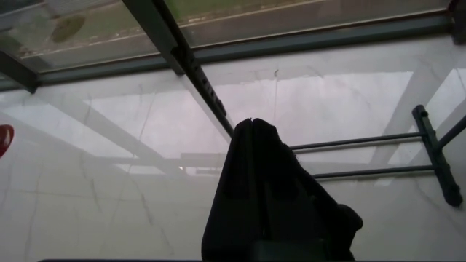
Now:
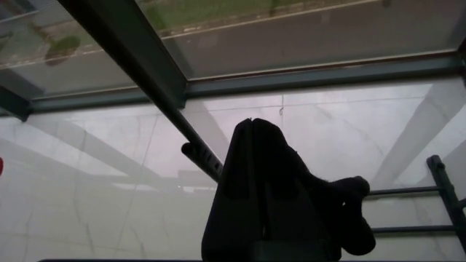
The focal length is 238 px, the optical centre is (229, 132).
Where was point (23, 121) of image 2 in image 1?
[32, 93]
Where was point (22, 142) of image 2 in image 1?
[32, 111]
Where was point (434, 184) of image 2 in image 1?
[417, 130]
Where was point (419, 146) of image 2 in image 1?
[407, 99]
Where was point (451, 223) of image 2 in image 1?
[430, 163]
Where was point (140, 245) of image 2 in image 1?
[140, 196]
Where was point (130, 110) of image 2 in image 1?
[133, 79]
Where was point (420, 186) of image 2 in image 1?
[404, 133]
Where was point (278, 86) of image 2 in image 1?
[274, 50]
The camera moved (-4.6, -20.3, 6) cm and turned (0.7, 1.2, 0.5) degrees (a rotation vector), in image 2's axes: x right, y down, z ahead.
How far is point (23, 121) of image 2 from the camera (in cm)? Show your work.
Match in image 1: (32, 93)
Lens distortion: small
Corrected for the turn = (32, 93) rotated by (-0.7, -1.2, -0.5) degrees = (24, 97)
Shift in y = 97 - 121 = -24 px
Pixels from centre = 97 - 132 = -35 px
Depth = (focal length * move down - pixels from centre * move ahead) / shift = (238 * (-20.3) - (-35) * 6) / (-24) = (-4831.4 - (-210)) / (-24) = -4621.4 / (-24) = 192.6 cm
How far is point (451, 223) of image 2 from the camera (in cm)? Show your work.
Match in image 1: (430, 163)
Lens distortion: small
Corrected for the turn = (430, 163) rotated by (-0.7, -1.2, -0.5) degrees = (422, 164)
Shift in y = 164 - 223 = -59 px
Pixels from centre = 164 - 132 = 32 px
Depth = (focal length * move down - pixels from centre * move ahead) / shift = (238 * (-20.3) - 32 * 6) / (-59) = (-4831.4 - 192) / (-59) = -5023.4 / (-59) = 85.1 cm
